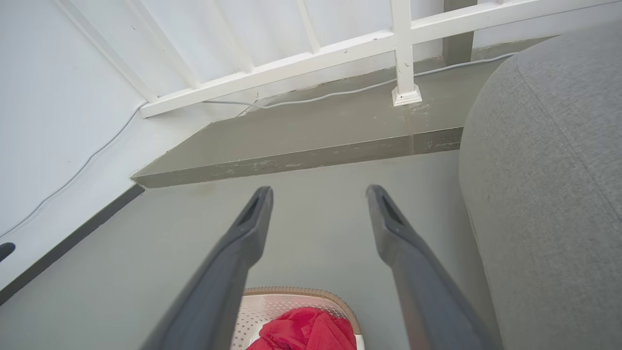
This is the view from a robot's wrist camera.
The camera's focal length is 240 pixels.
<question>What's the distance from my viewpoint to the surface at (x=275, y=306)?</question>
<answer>15.3 inches</answer>
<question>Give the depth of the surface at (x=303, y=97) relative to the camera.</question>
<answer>32.3 inches</answer>
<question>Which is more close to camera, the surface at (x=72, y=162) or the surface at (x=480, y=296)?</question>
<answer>the surface at (x=480, y=296)</answer>
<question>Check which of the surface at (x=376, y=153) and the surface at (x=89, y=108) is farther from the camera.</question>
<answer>the surface at (x=89, y=108)</answer>
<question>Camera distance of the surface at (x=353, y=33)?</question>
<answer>28.9 inches</answer>
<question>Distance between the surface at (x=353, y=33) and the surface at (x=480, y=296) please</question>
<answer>29.4 inches</answer>
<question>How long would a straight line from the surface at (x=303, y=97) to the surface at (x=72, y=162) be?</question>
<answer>31.5 inches</answer>
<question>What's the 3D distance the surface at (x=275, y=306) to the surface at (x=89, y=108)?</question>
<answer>32.6 inches</answer>
